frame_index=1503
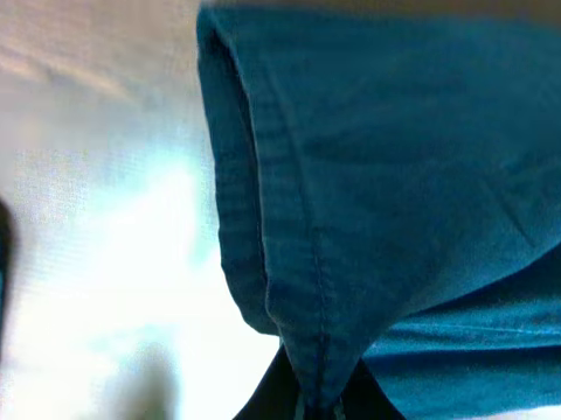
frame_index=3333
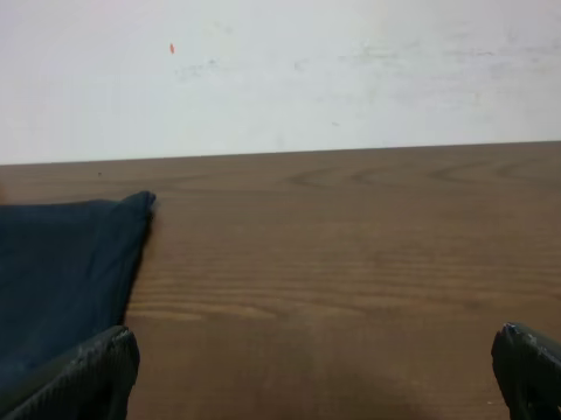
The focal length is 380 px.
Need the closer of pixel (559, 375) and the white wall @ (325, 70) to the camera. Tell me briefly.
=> That would be pixel (559, 375).
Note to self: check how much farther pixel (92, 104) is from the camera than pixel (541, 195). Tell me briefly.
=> 17.4 centimeters more distance.
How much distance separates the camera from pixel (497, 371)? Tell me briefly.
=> I'd estimate 9.0 centimeters.
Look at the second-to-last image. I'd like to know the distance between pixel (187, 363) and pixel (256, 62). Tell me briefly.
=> 27.6 centimeters or so.
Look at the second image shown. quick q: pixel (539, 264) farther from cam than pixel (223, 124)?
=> no
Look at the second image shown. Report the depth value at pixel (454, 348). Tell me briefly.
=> 27.6 centimeters or so.
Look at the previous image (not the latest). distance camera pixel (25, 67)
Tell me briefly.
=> Somewhere near 26.6 centimeters.
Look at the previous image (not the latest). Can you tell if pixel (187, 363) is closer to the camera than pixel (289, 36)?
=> no
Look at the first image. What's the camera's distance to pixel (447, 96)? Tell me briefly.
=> 25.4 centimeters or so.
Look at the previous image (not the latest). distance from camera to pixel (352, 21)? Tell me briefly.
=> Approximately 25.5 centimeters.
